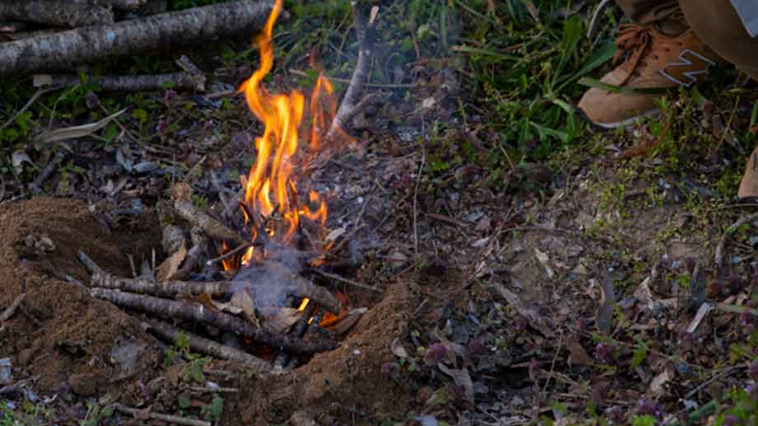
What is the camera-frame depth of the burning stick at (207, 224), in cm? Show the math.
Opposite edges: (173, 201), (237, 243)
True span across the view: about 27.2 cm
Span in the image = sqrt((237 - 173)^2 + (243 - 201)^2) = 77 px
Focal length: about 1060 px
Depth = focal length * true span / span in the image = 1060 * 27.2 / 77 = 374.4 cm
